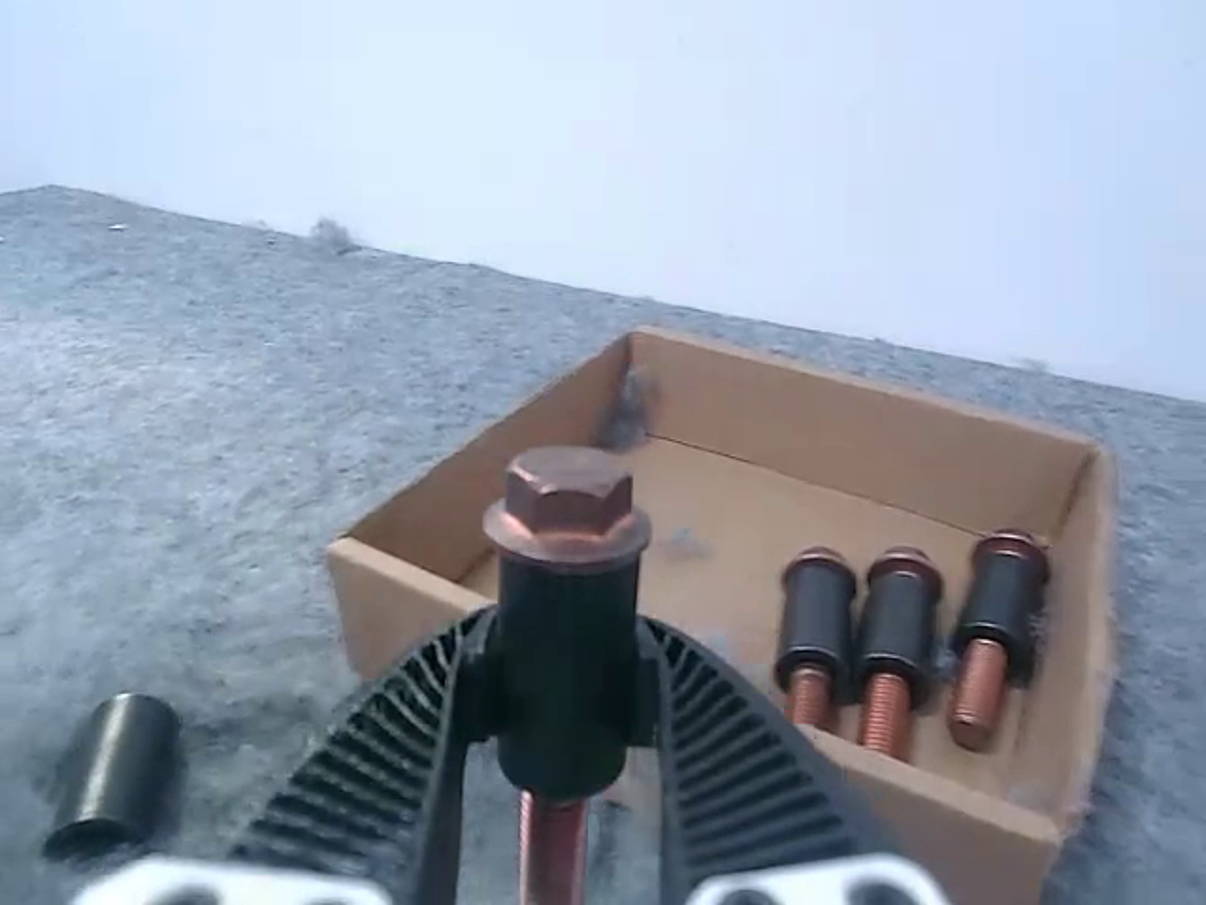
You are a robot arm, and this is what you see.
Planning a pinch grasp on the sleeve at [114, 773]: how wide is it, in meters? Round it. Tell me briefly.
The sleeve at [114, 773] is roughly 0.02 meters across.
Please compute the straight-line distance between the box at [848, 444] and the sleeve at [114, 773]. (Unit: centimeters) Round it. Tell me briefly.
The distance of the box at [848, 444] from the sleeve at [114, 773] is about 21 centimeters.
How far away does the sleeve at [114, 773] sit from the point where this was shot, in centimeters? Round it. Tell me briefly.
The depth of the sleeve at [114, 773] is 17 centimeters.
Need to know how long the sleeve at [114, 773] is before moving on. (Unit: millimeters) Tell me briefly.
The longest side of the sleeve at [114, 773] is approximately 34 millimeters.
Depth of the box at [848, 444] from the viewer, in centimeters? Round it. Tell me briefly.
In this image, the depth of the box at [848, 444] is roughly 27 centimeters.
